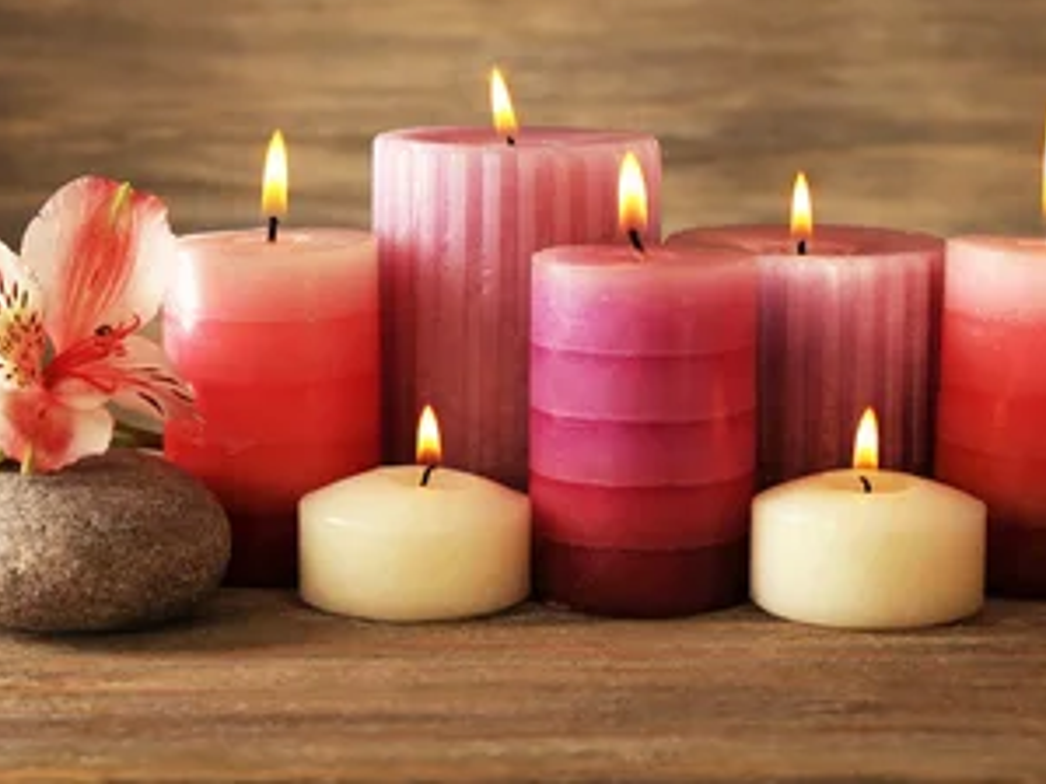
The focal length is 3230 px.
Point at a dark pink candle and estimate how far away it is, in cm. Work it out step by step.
Location: (481, 267)
Edges: (407, 460), (526, 127)
Size in the image = √((526 − 407)² + (460 − 127)²) = 354 px
Actual size ≈ 9.9 cm
Distance = focal length × actual size ÷ size in the image = 3230 × 9.9 ÷ 354 = 90.3 cm
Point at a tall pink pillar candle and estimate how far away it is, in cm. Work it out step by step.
Location: (641, 428)
Edges: (641, 617), (645, 253)
Size in the image = √((645 − 641)² + (617 − 253)²) = 364 px
Actual size ≈ 9.7 cm
Distance = focal length × actual size ÷ size in the image = 3230 × 9.7 ÷ 364 = 86.1 cm
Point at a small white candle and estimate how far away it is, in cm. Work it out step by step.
Location: (865, 547)
Edges: (753, 544), (981, 554)
Size in the image = √((981 − 753)² + (554 − 544)²) = 228 px
Actual size ≈ 6.0 cm
Distance = focal length × actual size ÷ size in the image = 3230 × 6.0 ÷ 228 = 85.0 cm
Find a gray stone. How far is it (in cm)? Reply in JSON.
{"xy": [75, 544], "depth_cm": 83.6}
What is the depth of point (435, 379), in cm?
91.5
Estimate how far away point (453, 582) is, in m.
0.856
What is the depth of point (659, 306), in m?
0.851
